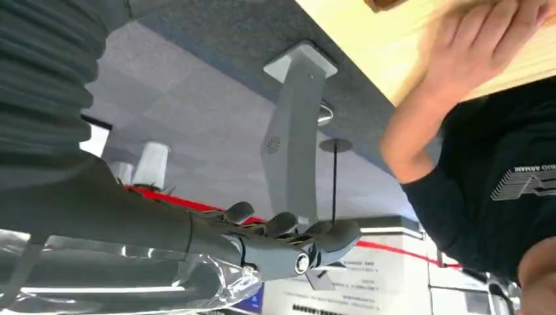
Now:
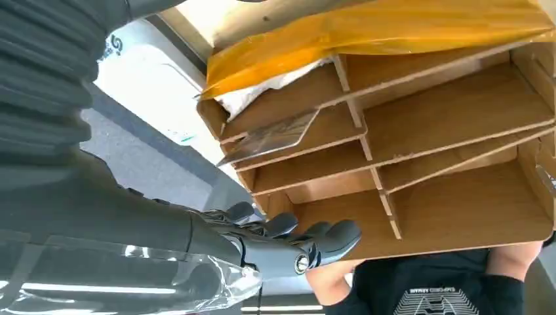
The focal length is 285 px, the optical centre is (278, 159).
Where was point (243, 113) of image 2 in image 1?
out of view
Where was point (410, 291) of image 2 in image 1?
[515, 169]
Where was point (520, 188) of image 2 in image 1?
out of view
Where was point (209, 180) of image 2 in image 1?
[274, 99]
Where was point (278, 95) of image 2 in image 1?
out of view
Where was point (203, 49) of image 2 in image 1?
out of view
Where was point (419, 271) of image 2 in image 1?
[528, 145]
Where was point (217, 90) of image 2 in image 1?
out of view
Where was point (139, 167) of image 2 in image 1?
[207, 92]
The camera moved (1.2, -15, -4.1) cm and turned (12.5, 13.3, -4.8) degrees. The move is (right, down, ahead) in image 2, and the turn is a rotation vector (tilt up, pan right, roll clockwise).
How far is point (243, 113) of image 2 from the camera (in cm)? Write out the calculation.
In image 1: out of view, so can't triangulate
Depth by eye ≈ 21.3 cm
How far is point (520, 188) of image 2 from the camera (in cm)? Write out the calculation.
In image 1: out of view, so can't triangulate
Depth by eye ≈ 21.1 cm
